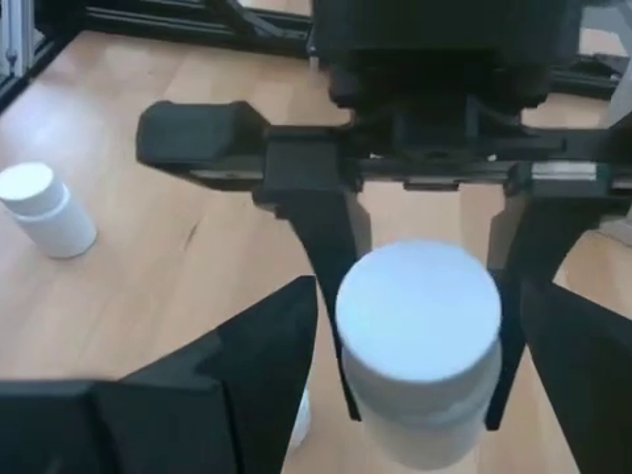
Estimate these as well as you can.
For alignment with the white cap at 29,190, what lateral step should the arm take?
0.249 m left, approximately.
